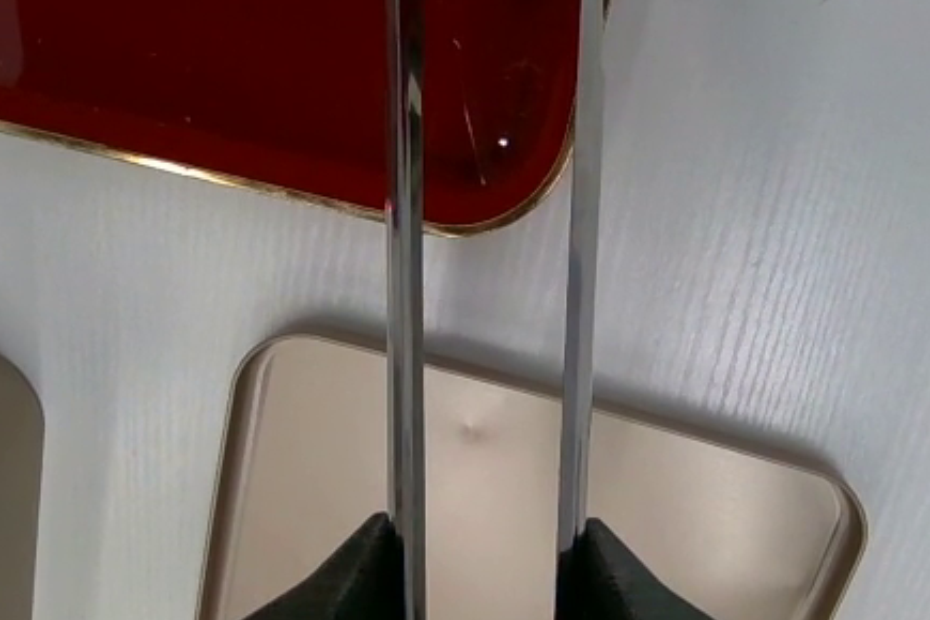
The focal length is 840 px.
Compared with the jaws, is the red tray seen at (210, 48) on the left or the right?
Options: right | left
left
What's the approach-axis offset to the red tray seen at (210, 48) from the fingertips?
Options: 12.7 cm | 28.9 cm | 19.2 cm
12.7 cm
